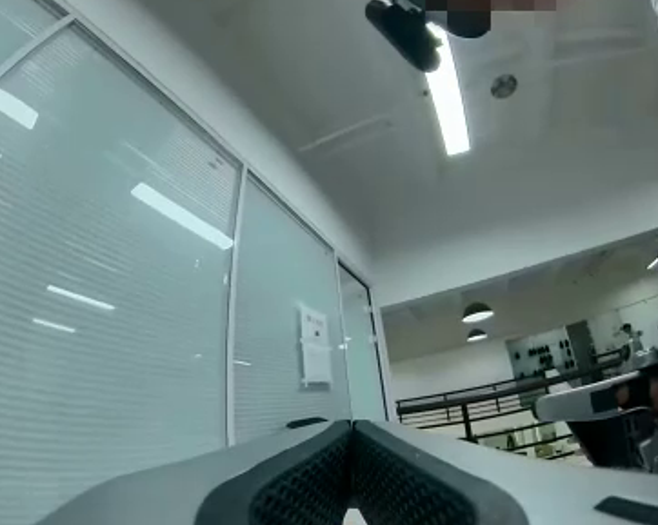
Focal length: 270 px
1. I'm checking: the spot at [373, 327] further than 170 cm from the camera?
Yes
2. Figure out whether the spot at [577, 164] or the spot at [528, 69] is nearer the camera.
spot at [528, 69]
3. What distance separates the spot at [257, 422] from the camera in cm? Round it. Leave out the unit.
105
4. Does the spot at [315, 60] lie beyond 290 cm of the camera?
No
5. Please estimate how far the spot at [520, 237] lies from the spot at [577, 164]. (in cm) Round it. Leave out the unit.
141
